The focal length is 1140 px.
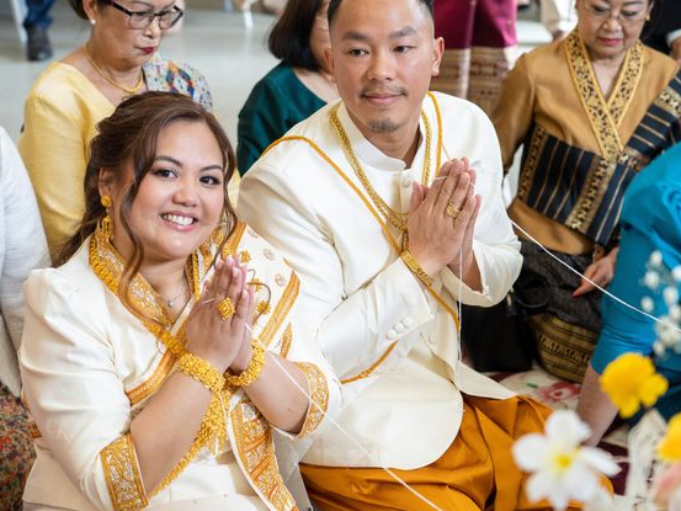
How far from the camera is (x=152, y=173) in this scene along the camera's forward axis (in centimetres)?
174

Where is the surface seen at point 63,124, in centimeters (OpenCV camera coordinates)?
(-68, -32, 277)

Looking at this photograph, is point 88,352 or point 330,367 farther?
point 330,367

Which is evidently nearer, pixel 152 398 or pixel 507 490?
pixel 152 398

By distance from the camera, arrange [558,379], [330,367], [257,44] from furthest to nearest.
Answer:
[257,44] > [558,379] > [330,367]

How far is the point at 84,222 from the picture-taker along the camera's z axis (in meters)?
1.84

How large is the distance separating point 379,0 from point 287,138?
307 millimetres

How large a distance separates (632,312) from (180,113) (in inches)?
39.8

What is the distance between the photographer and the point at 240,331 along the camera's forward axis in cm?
162

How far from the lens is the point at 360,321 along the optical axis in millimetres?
2006

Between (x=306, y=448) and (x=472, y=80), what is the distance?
7.74 ft

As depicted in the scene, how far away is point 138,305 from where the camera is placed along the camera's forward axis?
1.71 m

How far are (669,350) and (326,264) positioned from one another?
0.78m

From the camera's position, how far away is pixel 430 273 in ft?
6.70

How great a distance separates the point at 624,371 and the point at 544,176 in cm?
205

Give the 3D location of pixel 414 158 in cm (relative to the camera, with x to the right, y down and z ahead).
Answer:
(14, -19, 217)

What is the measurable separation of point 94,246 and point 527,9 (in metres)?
5.94

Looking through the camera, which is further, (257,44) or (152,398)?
(257,44)

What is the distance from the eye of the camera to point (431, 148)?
218cm

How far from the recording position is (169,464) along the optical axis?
161cm

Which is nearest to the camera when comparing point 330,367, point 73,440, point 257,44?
point 73,440

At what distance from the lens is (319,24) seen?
289cm

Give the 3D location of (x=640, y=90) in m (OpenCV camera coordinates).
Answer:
(0.80, -0.44, 3.02)
